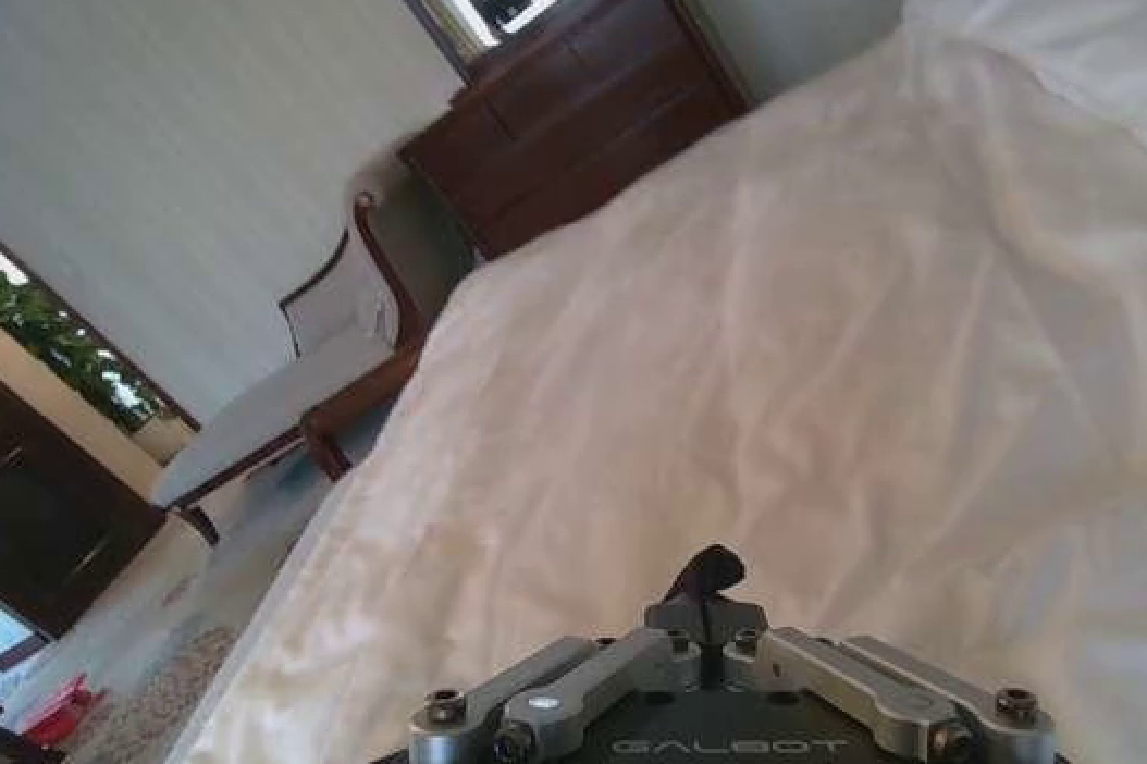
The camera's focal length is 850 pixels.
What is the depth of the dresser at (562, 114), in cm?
306.3
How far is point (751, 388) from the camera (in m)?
0.754
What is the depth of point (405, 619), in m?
0.781
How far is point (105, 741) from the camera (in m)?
2.863
